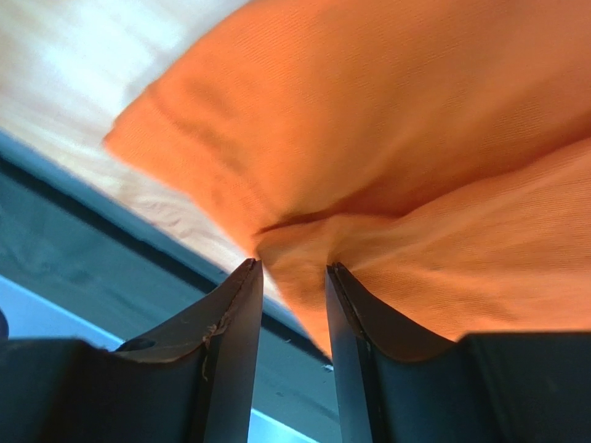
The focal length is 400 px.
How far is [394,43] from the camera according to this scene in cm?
9.8

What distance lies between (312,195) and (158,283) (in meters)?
0.125

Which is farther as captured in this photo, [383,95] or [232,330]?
[383,95]

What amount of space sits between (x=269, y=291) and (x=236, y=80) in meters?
0.113

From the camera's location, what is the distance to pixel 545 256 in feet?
0.402

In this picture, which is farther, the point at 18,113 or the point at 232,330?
the point at 18,113

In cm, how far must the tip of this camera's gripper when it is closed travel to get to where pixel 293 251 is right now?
0.6

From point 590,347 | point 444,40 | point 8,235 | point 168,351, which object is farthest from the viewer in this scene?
point 8,235

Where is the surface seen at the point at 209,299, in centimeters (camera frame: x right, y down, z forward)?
(-2.2, 2.0, 10.4)

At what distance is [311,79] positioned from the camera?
11.1cm

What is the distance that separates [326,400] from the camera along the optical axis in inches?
10.69

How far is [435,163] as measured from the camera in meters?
0.118

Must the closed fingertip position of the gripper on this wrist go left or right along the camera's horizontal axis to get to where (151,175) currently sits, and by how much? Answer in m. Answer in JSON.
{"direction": "left", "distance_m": 0.053}

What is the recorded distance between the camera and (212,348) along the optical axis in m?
0.070

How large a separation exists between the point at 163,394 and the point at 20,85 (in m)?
0.146

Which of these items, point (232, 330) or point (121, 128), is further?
point (121, 128)

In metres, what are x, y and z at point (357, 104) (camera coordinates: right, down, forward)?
(0.018, -0.033, 0.112)

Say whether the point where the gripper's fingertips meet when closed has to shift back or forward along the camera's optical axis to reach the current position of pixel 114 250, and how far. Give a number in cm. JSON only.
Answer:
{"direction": "forward", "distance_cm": 6.0}

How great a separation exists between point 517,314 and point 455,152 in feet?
0.228

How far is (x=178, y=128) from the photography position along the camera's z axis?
0.423ft

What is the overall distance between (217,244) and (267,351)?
96 millimetres

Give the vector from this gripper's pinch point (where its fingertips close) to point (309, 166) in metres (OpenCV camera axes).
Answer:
(0.006, -0.035, -0.018)

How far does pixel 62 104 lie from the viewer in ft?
0.478

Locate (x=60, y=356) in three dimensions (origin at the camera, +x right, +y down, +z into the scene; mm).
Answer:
(-20, 12, 34)

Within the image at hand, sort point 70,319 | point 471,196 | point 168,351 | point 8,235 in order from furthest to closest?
1. point 70,319
2. point 8,235
3. point 471,196
4. point 168,351

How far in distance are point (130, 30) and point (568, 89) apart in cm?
11.9

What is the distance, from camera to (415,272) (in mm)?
145
